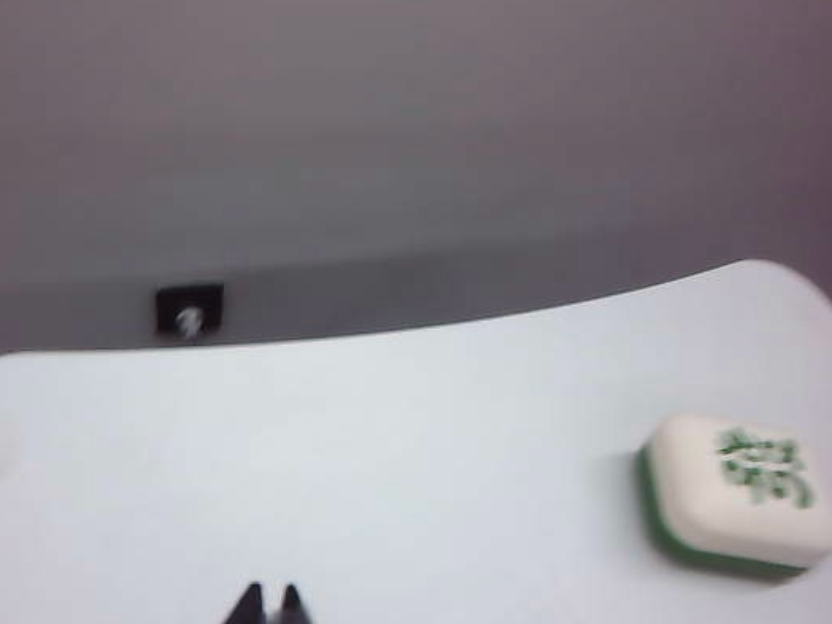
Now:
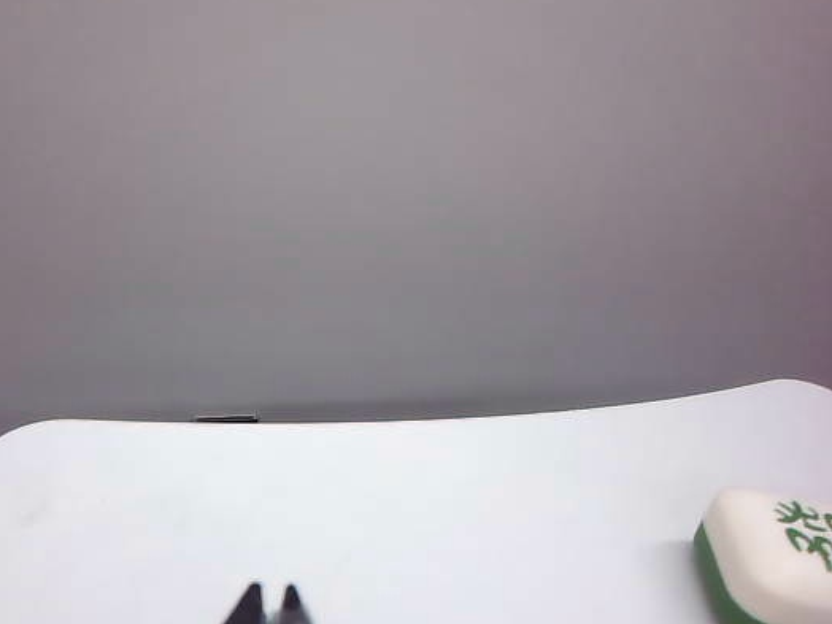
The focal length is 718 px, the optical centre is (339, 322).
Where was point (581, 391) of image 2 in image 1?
[549, 243]
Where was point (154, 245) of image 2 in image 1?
[98, 116]
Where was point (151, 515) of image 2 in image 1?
[119, 457]
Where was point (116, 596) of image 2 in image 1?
[92, 546]
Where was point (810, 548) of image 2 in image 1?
[742, 481]
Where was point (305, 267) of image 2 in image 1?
[265, 134]
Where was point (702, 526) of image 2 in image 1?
[646, 448]
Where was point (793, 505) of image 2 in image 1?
[732, 437]
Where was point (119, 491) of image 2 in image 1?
[86, 432]
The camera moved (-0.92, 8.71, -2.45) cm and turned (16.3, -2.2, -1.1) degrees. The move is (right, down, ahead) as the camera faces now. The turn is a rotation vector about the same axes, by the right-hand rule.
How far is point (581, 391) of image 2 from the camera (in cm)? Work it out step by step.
Same point in image 1: (549, 243)
Lens distortion: small
Without the rotation = (549, 243) rotated by (-16.3, 2.2, 1.1) degrees = (581, 454)
Disparity in y = 454 − 391 = 63 px
Pixels from centre = 454 − 322 = 132 px
Depth = (focal length × move down − pixels from centre × move ahead) ÷ disparity = (718 × 8.71 − 132 × (-2.45)) ÷ 63 = (6253.78 − (-323.4)) ÷ 63 = 6577.18 ÷ 63 = 104.4 cm
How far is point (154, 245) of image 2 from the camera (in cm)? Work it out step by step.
Same point in image 1: (98, 116)
Lens distortion: small
Without the rotation = (98, 116) rotated by (-16.3, 2.2, 1.1) degrees = (139, 323)
Disparity in y = 323 − 245 = 78 px
Pixels from centre = 323 − 322 = 1 px
Depth = (focal length × move down − pixels from centre × move ahead) ÷ disparity = (718 × 8.71 − 1 × (-2.45)) ÷ 78 = (6253.78 − (-2.45)) ÷ 78 = 6256.23 ÷ 78 = 80.2 cm
